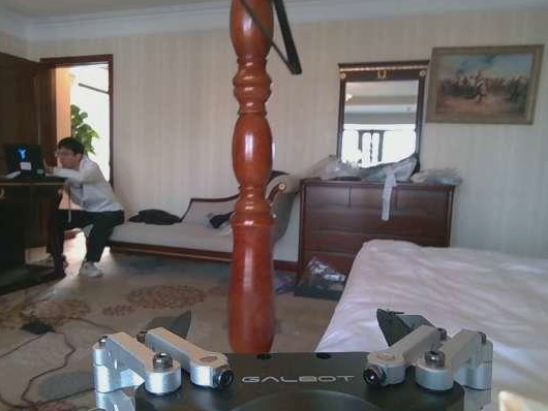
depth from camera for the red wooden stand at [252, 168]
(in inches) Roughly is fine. Roughly 30 inches from the viewpoint.
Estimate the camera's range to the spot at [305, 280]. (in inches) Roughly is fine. 129 inches.
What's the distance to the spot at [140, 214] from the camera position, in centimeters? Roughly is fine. The depth is 410 centimeters.
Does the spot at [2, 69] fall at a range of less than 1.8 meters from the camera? no
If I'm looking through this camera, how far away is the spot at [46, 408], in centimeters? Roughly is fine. Estimated at 147 centimeters.
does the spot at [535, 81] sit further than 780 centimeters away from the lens no
